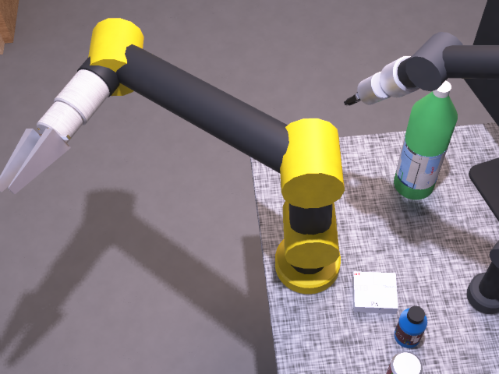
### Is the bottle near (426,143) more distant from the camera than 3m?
No.

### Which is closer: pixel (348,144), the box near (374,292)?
In the comparison between pixel (348,144) and the box near (374,292), the closer to the camera is the box near (374,292).

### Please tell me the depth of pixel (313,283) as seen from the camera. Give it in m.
The z-distance from the camera to pixel (313,283) is 1.3m.

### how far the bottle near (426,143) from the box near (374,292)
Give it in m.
Going straight from the bottle near (426,143) to the box near (374,292) covers 0.3m.

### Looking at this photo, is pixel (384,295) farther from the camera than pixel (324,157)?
Yes.

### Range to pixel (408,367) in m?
Pixel (408,367) appears at a camera distance of 1.1m.

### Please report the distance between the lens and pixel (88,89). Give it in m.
In camera coordinates, pixel (88,89) has a depth of 1.2m.

